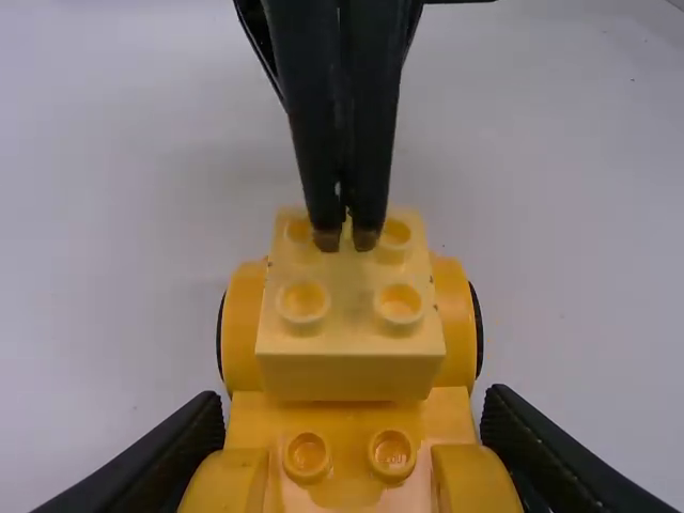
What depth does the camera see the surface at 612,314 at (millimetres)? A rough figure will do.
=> about 126 millimeters
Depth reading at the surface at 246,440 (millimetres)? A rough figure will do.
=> about 82 millimeters
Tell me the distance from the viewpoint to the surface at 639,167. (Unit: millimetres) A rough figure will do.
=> about 172 millimeters
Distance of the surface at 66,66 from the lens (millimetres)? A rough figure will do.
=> about 243 millimeters
